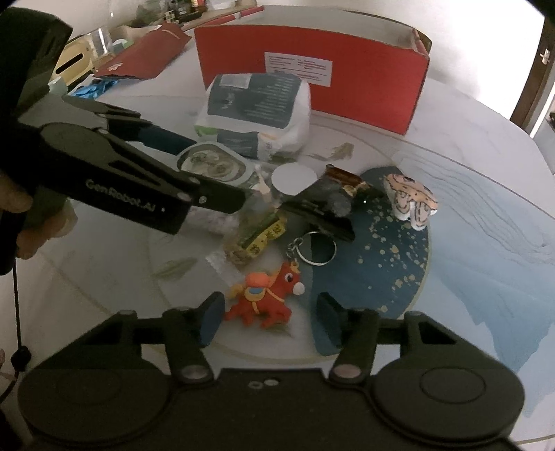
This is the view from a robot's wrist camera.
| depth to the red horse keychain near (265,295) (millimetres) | 164 |
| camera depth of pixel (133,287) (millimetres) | 179 |
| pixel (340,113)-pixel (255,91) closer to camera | pixel (255,91) |
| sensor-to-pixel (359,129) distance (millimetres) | 271 |
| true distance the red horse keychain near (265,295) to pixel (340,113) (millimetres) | 239 |
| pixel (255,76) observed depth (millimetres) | 221 |
